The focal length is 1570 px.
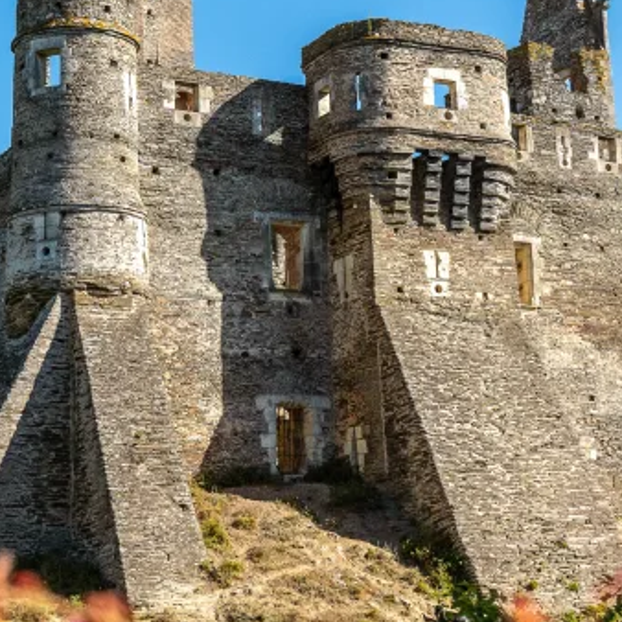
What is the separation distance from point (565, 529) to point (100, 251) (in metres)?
9.20

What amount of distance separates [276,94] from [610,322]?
8.31m

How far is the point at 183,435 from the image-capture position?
2775cm

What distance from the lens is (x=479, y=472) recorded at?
27.0 m

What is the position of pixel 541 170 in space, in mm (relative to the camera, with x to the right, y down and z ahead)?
(4730, -2879, 32040)

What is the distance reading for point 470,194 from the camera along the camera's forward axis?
29.7 metres

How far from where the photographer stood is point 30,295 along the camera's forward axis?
26.4 metres

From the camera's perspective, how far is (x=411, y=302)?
28.7 metres

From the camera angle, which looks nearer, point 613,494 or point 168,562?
point 168,562

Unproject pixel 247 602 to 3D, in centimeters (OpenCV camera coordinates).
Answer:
(-94, 430, 2357)

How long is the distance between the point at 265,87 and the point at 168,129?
2.34m

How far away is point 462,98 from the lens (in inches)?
1160

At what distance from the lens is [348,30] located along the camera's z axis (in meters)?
29.0

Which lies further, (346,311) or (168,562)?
(346,311)

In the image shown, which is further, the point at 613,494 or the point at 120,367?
the point at 613,494

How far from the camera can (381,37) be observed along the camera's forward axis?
28.8m

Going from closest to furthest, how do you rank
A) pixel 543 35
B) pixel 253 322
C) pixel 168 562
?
pixel 168 562, pixel 253 322, pixel 543 35

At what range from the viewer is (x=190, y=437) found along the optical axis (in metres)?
27.8

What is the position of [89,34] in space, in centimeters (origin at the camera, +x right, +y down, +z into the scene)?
(-385, -480, 2706)

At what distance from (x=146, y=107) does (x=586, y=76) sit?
10562mm

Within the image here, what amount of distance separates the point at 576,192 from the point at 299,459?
27.7ft

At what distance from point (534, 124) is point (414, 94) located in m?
4.16

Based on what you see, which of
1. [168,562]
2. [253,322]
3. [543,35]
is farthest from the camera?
[543,35]
